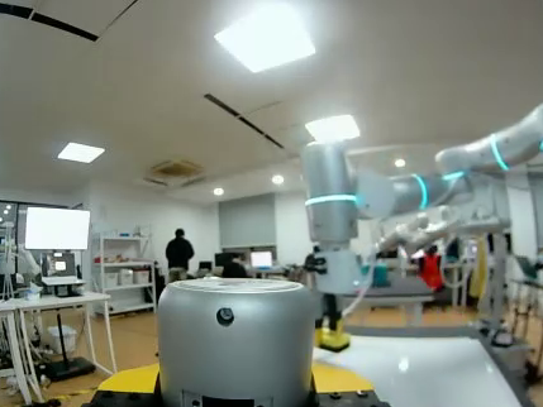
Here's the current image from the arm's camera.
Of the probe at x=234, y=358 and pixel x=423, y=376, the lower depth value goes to the probe at x=234, y=358.
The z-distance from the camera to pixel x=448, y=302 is 3.87 metres.
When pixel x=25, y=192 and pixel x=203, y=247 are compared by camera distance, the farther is pixel x=203, y=247.
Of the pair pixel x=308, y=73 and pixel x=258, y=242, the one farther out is pixel x=258, y=242.
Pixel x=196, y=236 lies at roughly 6.10 metres from the camera.
